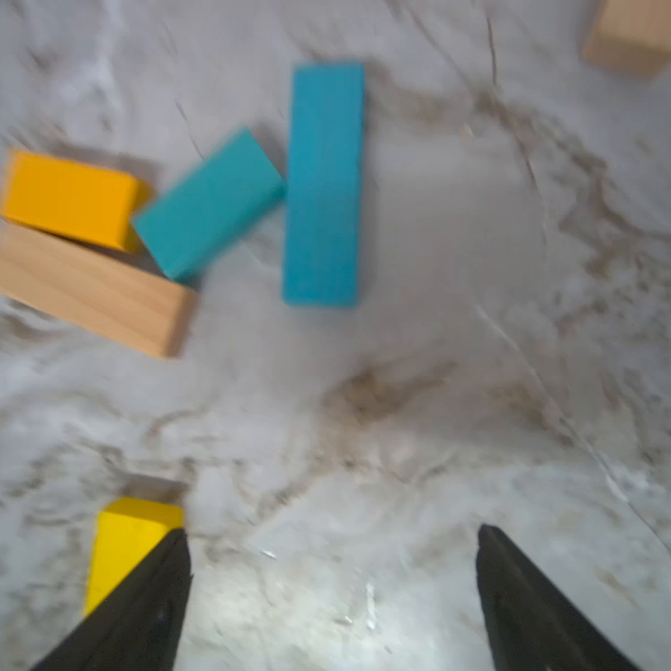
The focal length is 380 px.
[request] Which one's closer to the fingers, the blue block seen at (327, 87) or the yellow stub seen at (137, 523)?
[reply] The yellow stub
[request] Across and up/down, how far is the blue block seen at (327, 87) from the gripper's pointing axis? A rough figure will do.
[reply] Left by 1 centimetre / up by 10 centimetres
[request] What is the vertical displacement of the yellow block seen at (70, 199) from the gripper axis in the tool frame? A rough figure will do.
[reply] Up by 6 centimetres
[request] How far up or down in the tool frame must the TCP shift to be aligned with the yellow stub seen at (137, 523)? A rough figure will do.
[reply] Down by 4 centimetres
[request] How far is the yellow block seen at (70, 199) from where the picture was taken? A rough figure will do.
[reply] Approximately 16 centimetres
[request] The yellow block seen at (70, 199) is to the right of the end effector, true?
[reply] No
